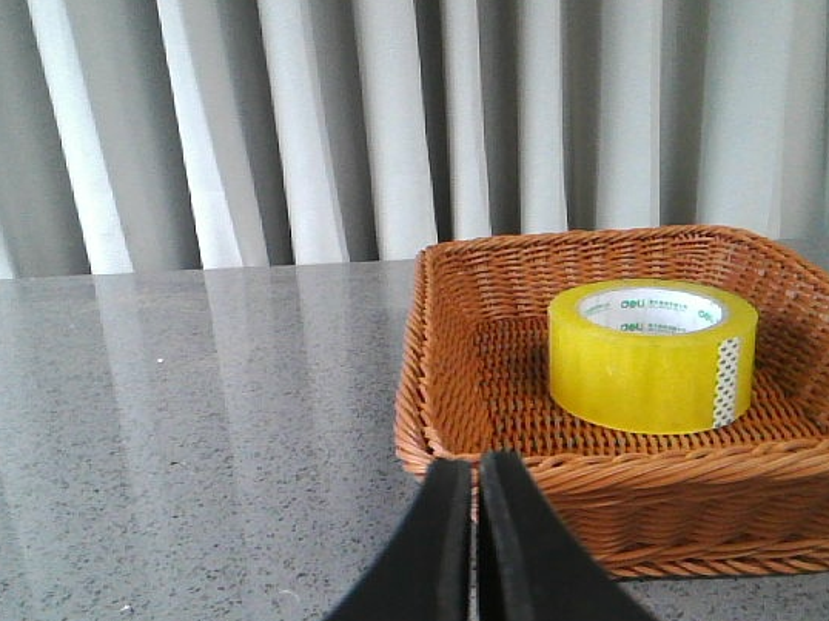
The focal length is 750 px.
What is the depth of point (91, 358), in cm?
56.4
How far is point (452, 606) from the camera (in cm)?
7.4
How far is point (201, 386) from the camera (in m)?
0.51
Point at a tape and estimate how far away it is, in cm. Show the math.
Location: (651, 355)
Opposite edges: (550, 356), (752, 356)
Apparent span = 752 - 550 = 202 px
Physical span ~ 10.6 cm
Distance from the camera = focal length * physical span / apparent span = 750 * 10.6 / 202 = 39.4 cm
